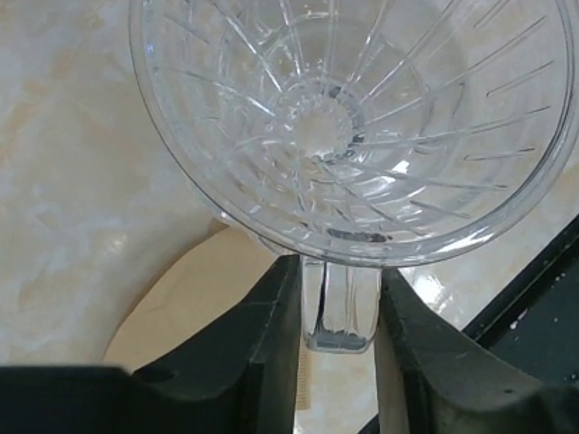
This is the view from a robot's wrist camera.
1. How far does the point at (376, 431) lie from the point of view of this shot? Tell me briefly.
About 327 mm from the camera.
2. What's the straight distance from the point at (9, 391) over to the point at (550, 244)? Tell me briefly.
That's roughly 377 mm.
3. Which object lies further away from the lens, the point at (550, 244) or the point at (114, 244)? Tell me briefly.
The point at (550, 244), it's more distant.
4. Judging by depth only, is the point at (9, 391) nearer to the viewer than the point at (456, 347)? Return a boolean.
true
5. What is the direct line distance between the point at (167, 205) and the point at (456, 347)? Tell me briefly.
Approximately 233 mm.
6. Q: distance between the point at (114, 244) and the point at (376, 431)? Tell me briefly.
I get 186 mm.
